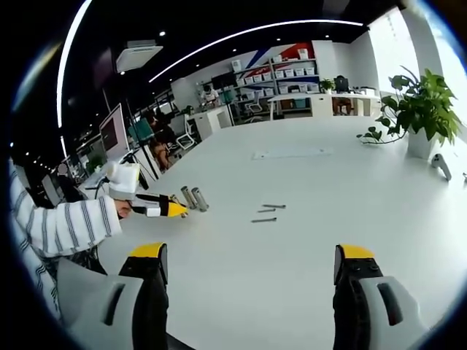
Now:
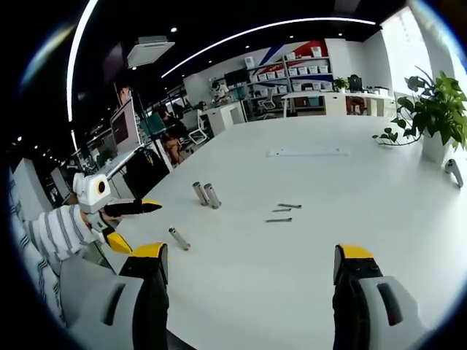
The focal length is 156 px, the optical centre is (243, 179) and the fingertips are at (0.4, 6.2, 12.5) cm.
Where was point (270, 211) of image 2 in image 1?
[255, 212]
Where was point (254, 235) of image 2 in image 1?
[241, 235]
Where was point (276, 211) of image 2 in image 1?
[261, 212]
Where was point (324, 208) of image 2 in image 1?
[308, 207]
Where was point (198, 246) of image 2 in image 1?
[187, 249]
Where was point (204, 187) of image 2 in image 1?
[192, 191]
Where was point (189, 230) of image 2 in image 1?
[177, 233]
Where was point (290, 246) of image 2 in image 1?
[275, 245]
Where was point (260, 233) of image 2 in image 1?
[248, 234]
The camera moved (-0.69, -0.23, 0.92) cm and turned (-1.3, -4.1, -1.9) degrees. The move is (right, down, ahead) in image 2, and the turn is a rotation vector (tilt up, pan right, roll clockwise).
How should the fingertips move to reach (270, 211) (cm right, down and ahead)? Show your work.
In image 1: (255, 212)
Lens distortion: small
Without the rotation = (255, 212) rotated by (1.3, 4.1, 1.9) degrees = (265, 209)
Parallax in x = 265 - 270 = -5 px, too small to triangulate
Depth by eye ≈ 32.5 cm
Right of the camera ≈ 5.8 cm
Down from the camera ≈ 6.9 cm
From the fingertips = (right, down, depth) - fingertips = (5.8, 6.9, 32.5) - (0.4, 6.2, 12.5) = (5.4, 0.7, 20.0) cm
If I closed now, would that point be between the fingertips? no
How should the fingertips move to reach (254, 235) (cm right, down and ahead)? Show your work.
In image 1: (241, 235)
Lens distortion: small
Without the rotation = (241, 235) rotated by (1.3, 4.1, 1.9) degrees = (250, 231)
Parallax in x = 250 - 254 = -4 px, too small to triangulate
Depth by eye ≈ 28.4 cm
Right of the camera ≈ 2.1 cm
Down from the camera ≈ 10.7 cm
From the fingertips = (right, down, depth) - fingertips = (2.1, 10.7, 28.4) - (0.4, 6.2, 12.5) = (1.7, 4.5, 15.9) cm
If I closed now, would that point be between the fingertips? no
